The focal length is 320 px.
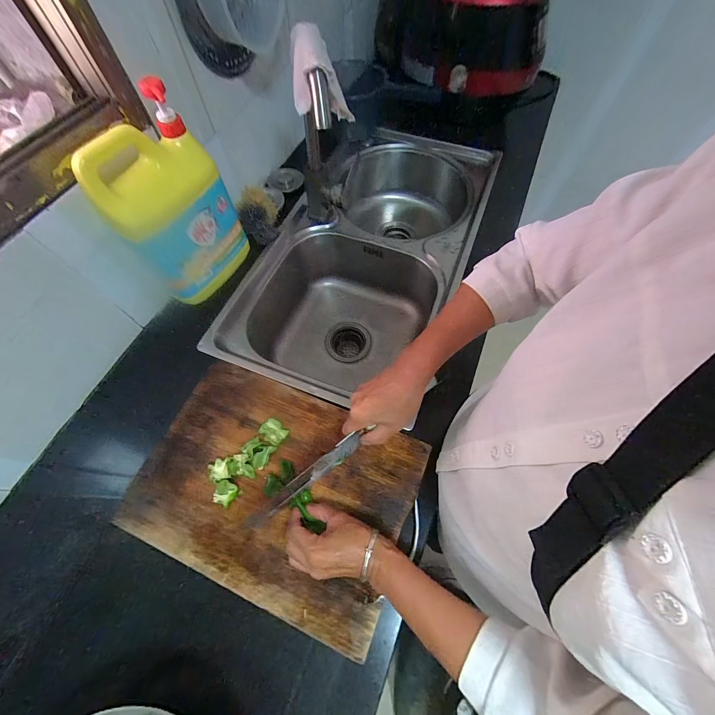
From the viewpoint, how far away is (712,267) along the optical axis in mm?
174

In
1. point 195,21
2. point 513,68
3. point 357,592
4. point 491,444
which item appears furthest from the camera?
point 513,68

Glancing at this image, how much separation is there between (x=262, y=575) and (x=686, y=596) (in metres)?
0.410

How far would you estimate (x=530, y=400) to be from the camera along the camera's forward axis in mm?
254

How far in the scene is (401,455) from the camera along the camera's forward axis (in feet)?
1.517

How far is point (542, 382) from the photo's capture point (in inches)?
9.77

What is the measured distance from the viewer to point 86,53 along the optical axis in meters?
0.385

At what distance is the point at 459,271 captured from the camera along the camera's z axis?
24.14 inches

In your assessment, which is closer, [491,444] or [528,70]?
[491,444]

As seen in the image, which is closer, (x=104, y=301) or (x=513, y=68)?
(x=104, y=301)

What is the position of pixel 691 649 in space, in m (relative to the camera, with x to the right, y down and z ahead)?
(0.143, 0.125, 0.135)

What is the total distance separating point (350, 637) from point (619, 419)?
383 millimetres

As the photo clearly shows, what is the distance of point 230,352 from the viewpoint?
56.7 centimetres

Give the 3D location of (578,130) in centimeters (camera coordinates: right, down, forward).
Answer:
(67.8, -69.7, 96.7)

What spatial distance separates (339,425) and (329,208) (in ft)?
1.536

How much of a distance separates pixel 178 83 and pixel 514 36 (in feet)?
2.329

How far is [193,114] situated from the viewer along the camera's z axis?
20.95 inches

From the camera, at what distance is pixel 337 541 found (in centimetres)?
35.6

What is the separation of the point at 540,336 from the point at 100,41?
59.2cm

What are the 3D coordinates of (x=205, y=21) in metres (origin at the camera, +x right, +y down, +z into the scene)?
(-0.224, -0.496, 0.466)

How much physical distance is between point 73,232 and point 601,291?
59.5 cm

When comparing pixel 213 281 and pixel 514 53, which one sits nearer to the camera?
pixel 213 281

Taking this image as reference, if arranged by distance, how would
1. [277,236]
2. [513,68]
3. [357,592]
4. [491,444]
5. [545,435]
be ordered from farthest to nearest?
[513,68]
[277,236]
[357,592]
[491,444]
[545,435]
